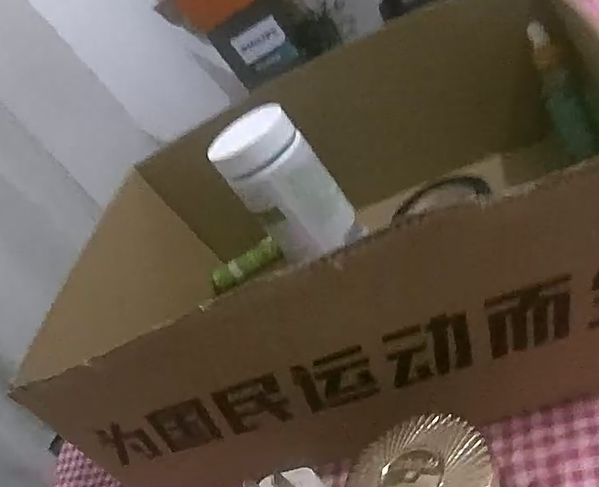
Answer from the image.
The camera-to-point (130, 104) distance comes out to 1.48 m.
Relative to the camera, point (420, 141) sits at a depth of 0.40 m.
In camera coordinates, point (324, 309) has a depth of 0.22 m.
